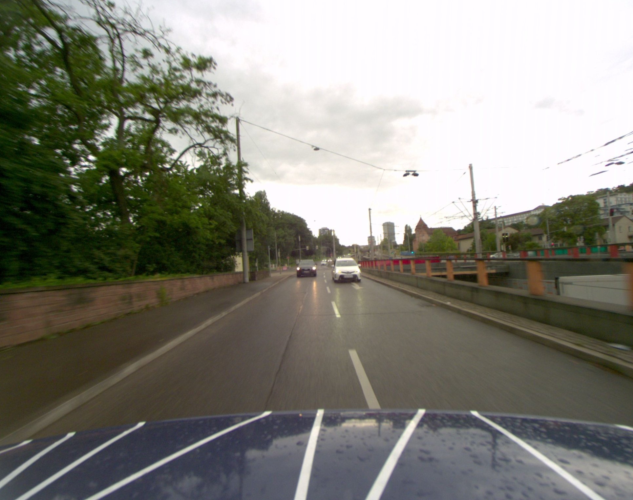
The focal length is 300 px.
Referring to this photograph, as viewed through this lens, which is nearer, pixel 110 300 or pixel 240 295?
pixel 110 300

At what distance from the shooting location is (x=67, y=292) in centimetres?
713

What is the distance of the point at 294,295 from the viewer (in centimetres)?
1429

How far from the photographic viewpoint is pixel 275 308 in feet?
35.0

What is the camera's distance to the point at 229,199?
737 inches

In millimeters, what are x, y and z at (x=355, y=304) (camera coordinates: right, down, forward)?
(1795, 2525, 13515)

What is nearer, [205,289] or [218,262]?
[205,289]

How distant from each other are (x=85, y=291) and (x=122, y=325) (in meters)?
1.30

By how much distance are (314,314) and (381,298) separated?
7.13 meters

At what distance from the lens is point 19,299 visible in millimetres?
5754

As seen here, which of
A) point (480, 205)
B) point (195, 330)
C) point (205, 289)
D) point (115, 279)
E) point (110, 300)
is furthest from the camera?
point (480, 205)

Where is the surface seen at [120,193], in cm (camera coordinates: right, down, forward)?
(-883, -251, 1374)

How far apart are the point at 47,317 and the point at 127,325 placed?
2.12 m

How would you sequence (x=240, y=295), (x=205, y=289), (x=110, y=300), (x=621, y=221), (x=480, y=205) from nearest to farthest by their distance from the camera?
1. (x=110, y=300)
2. (x=240, y=295)
3. (x=205, y=289)
4. (x=480, y=205)
5. (x=621, y=221)

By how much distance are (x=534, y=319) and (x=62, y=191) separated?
38.1 feet

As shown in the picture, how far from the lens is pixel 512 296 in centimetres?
2055

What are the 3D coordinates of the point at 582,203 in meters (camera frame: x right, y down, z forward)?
(65.88, -11.40, 73.05)

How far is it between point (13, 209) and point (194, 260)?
9.67 meters

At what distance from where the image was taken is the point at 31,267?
7504 mm

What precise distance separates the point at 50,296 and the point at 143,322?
2.53 meters

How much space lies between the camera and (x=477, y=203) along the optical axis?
34229mm

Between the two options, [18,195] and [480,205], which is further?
[480,205]

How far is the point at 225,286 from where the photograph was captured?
59.1ft
